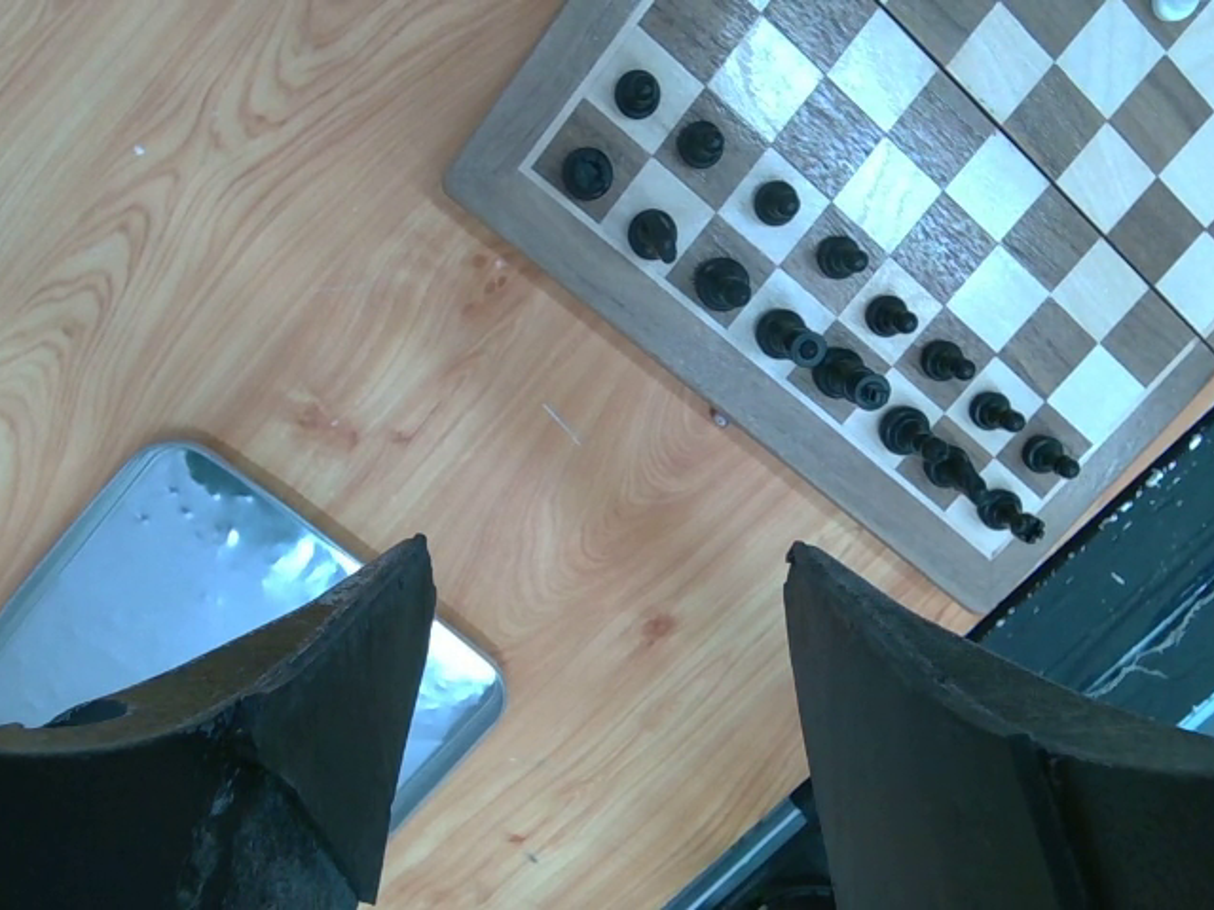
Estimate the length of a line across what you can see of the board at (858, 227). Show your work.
Physical span: about 14.4 cm
Edge pixels: (716, 405), (966, 92)
Span in pixels = sqrt((966 - 716)^2 + (405 - 92)^2) = 401 px
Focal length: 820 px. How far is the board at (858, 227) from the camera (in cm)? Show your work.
Distance = focal length * physical span / span in pixels = 820 * 14.4 / 401 = 29.4 cm
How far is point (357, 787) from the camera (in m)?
0.104
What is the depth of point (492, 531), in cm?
35.3
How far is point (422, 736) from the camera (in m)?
0.367
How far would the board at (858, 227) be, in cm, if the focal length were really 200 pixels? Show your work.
Distance = focal length * physical span / span in pixels = 200 * 14.4 / 401 = 7.2 cm
